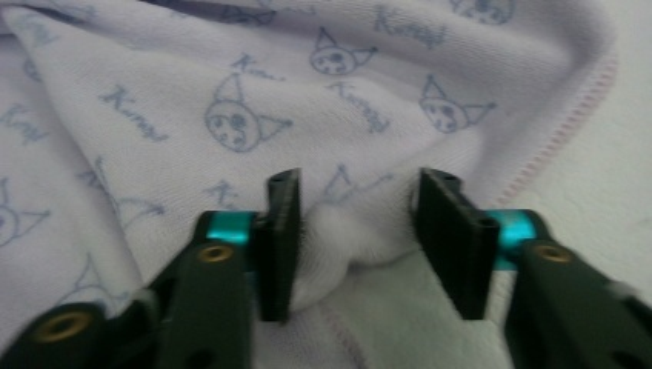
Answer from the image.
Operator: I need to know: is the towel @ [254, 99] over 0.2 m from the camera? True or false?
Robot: False
